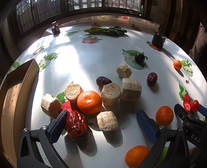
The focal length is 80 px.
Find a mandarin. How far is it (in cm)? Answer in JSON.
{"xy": [89, 102], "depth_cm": 9.3}
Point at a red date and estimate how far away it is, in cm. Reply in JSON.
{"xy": [77, 126], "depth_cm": 8.0}
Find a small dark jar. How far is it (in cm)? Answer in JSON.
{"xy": [55, 29], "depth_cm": 35.9}
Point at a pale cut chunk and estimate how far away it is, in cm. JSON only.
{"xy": [107, 120], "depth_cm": 8.3}
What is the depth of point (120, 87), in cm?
11.2
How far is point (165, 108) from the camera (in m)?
0.089
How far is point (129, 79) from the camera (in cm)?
11.0
